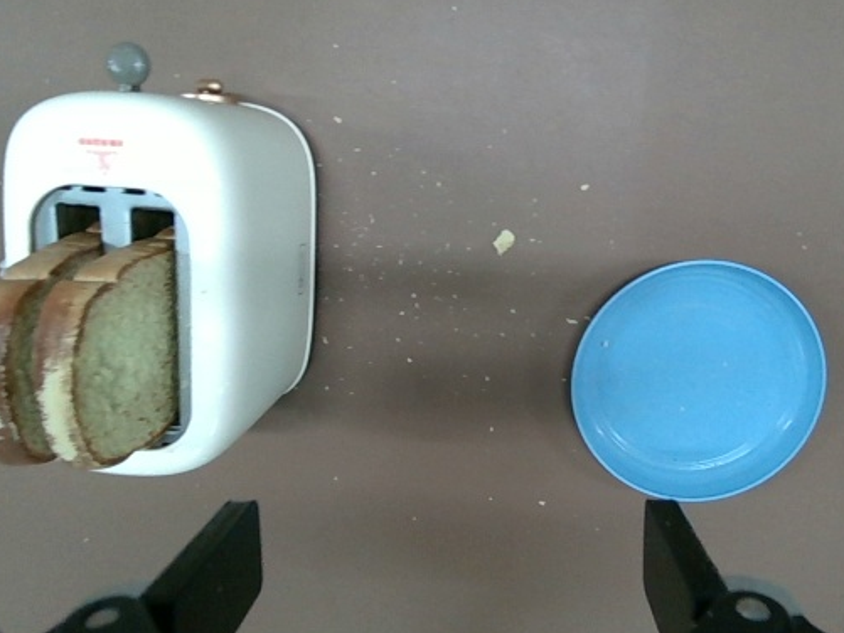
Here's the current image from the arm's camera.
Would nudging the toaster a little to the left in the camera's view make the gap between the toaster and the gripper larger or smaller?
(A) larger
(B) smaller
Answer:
(A) larger
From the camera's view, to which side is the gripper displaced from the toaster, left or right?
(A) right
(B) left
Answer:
(A) right
